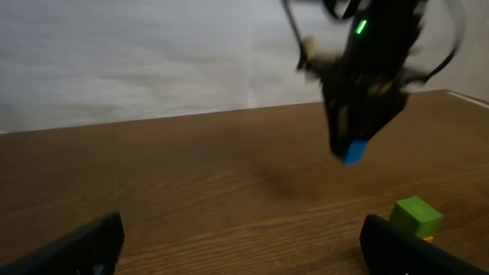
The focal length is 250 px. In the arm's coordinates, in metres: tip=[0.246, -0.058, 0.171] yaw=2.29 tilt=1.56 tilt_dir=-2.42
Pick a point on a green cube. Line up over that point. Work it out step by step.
Green cube: at (415, 217)
Spot straight below the gripper: below the picture
Offset right in the picture ≈ 0.145 m
Offset up in the picture ≈ 0.094 m
Picture right, in the arm's axes = (cos(yaw), sin(yaw)) = (cos(2.29), sin(2.29)) = (-0.659, 0.752)
Picture up, in the arm's axes = (-sin(yaw), cos(yaw)) = (-0.752, -0.659)
Move = offset right * picture right + offset up * picture up = 0.145 * (-0.659, 0.752) + 0.094 * (-0.752, -0.659) = (-0.166, 0.047) m
Goal = tip + move = (0.246, -0.058) + (-0.166, 0.047) = (0.080, -0.011) m
Distance to move = sqrt((-0.166)^2 + 0.047^2) = 0.173 m
Lined up before moving (within 0.02 m)? 0.173 >= 0.02, so no
